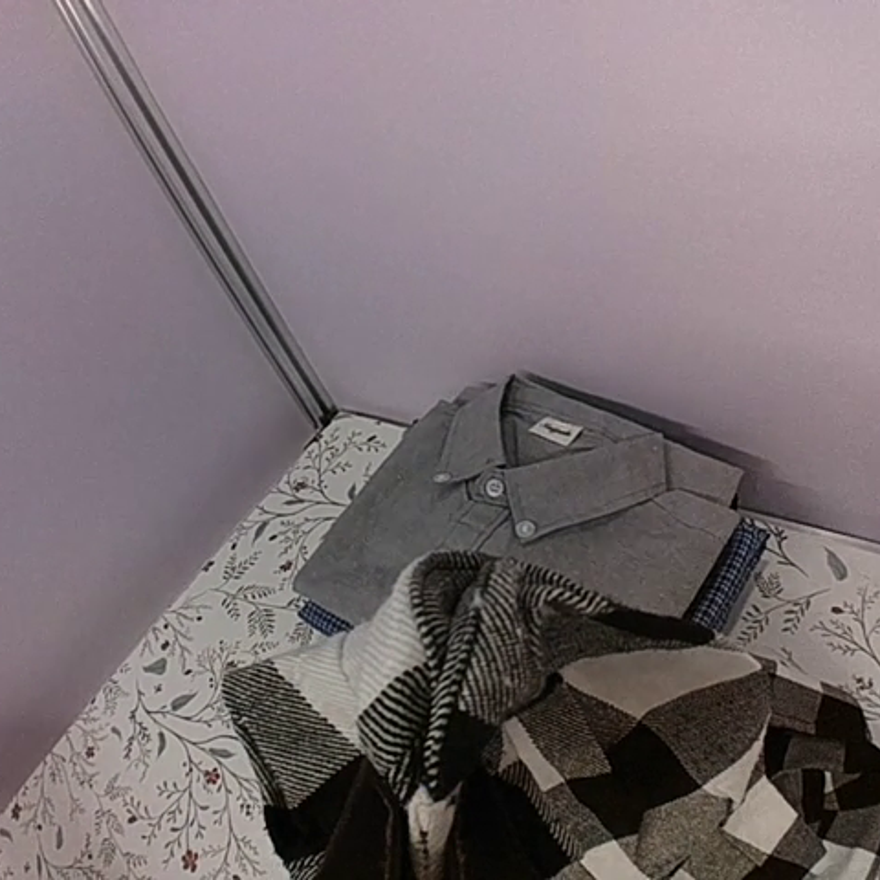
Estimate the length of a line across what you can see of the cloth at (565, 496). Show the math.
Real size ≈ 26.6 cm
Opposite edges: (352, 502), (734, 493)
Size in pixels = √((734 - 352)² + (502 - 493)²) = 382 px
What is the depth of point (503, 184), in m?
0.383
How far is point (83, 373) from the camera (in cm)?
55.7
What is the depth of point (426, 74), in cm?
34.9
